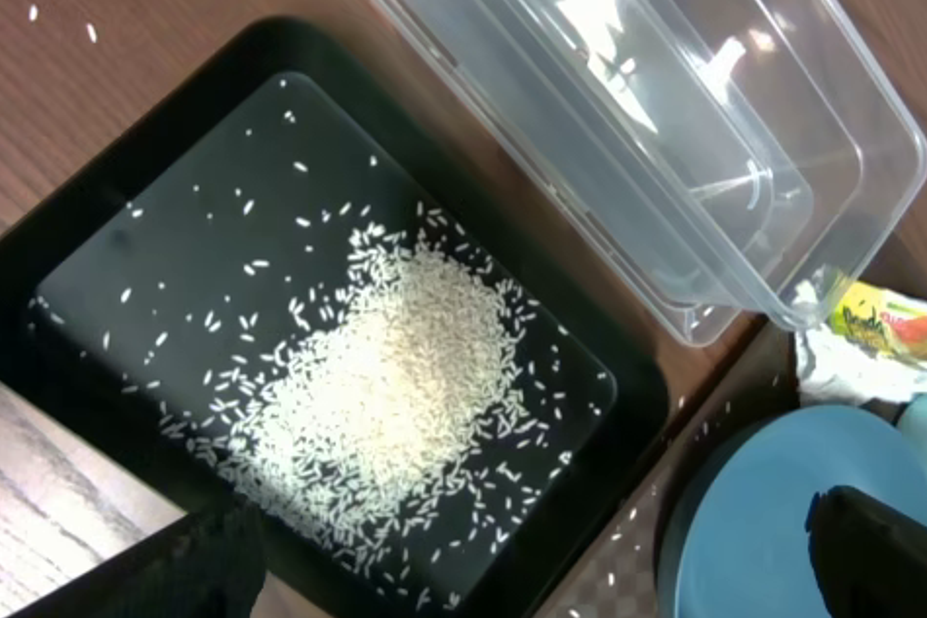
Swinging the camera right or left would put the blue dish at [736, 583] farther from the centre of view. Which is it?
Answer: left
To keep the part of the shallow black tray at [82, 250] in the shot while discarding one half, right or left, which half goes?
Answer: right
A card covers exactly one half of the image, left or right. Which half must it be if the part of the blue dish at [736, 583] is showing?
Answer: left
